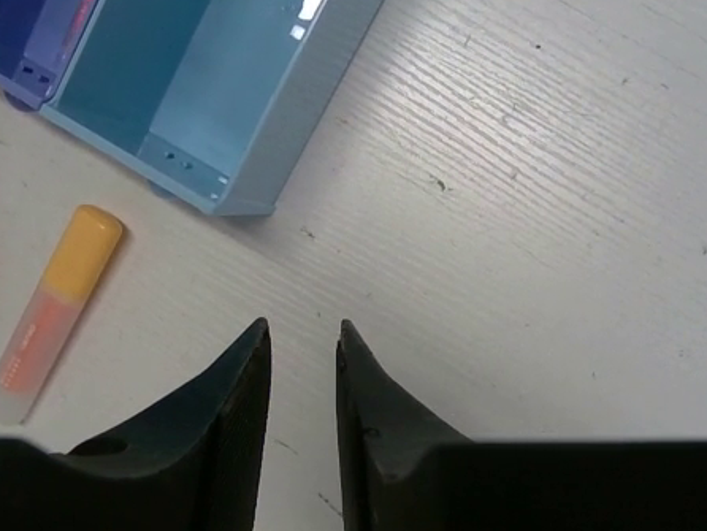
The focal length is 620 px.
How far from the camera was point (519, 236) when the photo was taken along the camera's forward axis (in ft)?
0.873

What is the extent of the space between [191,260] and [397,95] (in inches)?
4.71

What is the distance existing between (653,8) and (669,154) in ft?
0.193

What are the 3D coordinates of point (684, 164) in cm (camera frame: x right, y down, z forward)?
(13.3, -4.1, 25.4)

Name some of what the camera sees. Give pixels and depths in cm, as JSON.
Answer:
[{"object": "teal bin", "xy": [217, 49], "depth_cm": 27.4}]

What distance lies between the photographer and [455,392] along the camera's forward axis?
275 mm

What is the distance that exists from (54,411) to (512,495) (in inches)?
12.59

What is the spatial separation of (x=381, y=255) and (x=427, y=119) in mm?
62

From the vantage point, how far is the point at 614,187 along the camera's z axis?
0.850 ft

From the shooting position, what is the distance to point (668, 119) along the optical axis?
10.01 inches

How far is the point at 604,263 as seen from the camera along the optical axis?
0.262 m

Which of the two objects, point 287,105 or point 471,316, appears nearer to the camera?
point 287,105

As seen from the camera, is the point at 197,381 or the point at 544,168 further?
the point at 544,168

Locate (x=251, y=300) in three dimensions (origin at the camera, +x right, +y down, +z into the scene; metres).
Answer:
(-0.047, 0.016, 0.285)

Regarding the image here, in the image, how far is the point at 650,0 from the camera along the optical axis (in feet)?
0.826

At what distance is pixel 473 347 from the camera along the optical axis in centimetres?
27.2

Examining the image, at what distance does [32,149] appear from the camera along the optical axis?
29.5 centimetres

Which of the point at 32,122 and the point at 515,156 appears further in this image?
the point at 32,122
